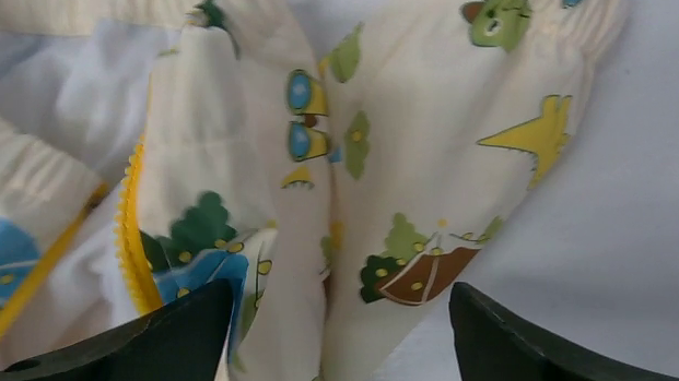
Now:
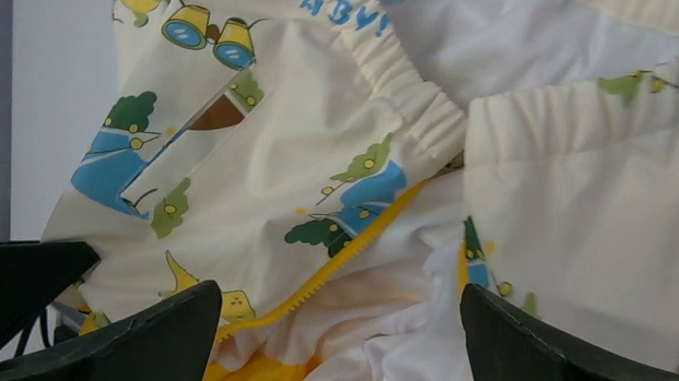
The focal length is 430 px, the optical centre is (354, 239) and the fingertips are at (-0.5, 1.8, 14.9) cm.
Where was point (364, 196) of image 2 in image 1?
out of view
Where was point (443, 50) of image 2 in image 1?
[58, 101]
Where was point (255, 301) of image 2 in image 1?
out of view
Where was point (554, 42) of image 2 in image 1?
[135, 61]
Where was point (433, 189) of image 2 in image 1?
[83, 229]
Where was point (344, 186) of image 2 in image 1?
out of view
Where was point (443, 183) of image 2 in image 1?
[89, 221]
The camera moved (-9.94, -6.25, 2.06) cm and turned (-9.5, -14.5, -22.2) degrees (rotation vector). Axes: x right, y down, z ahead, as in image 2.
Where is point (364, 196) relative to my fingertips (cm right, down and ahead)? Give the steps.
Match in image 1: out of view, so can't triangulate
Depth by eye ≈ 19.8 cm
Right of the camera = (x - centre x) × depth / focal length = (364 - 354) × 19.8 / 430 = 0.5 cm
Down from the camera = (y - centre y) × depth / focal length = (196 - 239) × 19.8 / 430 = -2.0 cm
From the fingertips = (right, down, depth) - fingertips = (0.5, -2.0, 19.8) - (-0.5, 1.8, 14.9) = (1.0, -3.8, 4.9) cm
Between the fingers? no
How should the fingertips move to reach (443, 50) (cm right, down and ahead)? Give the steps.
Match in image 1: (58, 101)
Lens distortion: small
With the camera's turn undone = (58, 101) rotated by (9.5, 14.5, 22.2) degrees = (259, -41)
Parallax in x = 259 - 443 = -184 px
Pixels from centre = 259 - 354 = -95 px
Depth = (focal length × move right - pixels from centre × move ahead) / parallax = (430 × (-9.94) - (-95) × 2.06) / (-184) = (-4274.2 - (-195.7)) / (-184) = -4078.5 / (-184) = 22.2 cm
Right of the camera = (x - centre x) × depth / focal length = (443 - 354) × 22.2 / 430 = 4.6 cm
Down from the camera = (y - centre y) × depth / focal length = (50 - 239) × 22.2 / 430 = -9.8 cm
From the fingertips = (right, down, depth) - fingertips = (4.6, -9.8, 22.2) - (-0.5, 1.8, 14.9) = (5.1, -11.6, 7.3) cm
Between the fingers? no
